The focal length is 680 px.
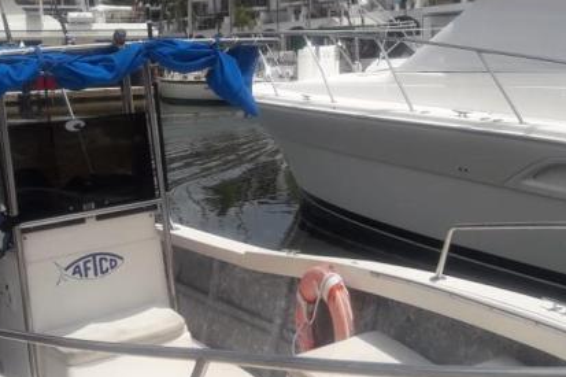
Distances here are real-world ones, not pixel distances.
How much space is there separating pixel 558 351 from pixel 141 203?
246cm

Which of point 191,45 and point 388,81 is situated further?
point 388,81

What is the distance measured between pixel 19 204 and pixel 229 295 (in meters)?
1.73

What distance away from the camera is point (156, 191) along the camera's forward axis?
429 cm

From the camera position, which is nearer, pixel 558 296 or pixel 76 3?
pixel 558 296

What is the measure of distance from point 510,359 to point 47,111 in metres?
2.85

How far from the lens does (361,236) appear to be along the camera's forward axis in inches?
360

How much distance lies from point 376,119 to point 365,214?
153 cm

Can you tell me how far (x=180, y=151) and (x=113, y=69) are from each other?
567 inches

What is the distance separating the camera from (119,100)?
170 inches

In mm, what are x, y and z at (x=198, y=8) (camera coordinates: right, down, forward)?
(-7291, -15387, 58425)

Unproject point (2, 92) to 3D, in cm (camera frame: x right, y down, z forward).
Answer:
(-137, -47, 330)

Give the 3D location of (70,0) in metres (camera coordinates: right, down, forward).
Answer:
(-18.66, -16.49, 59.71)

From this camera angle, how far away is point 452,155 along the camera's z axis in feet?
23.6

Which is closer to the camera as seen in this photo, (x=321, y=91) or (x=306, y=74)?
(x=321, y=91)

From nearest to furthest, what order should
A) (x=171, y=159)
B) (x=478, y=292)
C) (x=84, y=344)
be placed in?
(x=84, y=344)
(x=478, y=292)
(x=171, y=159)

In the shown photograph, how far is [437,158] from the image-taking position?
7.36 meters

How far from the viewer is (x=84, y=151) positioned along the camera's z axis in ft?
13.2

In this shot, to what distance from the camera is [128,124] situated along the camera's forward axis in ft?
13.7

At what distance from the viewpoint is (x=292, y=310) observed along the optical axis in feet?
15.1

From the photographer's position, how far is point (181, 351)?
7.11 ft

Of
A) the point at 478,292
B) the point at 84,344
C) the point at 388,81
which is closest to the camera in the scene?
the point at 84,344

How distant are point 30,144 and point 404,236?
5.51 metres
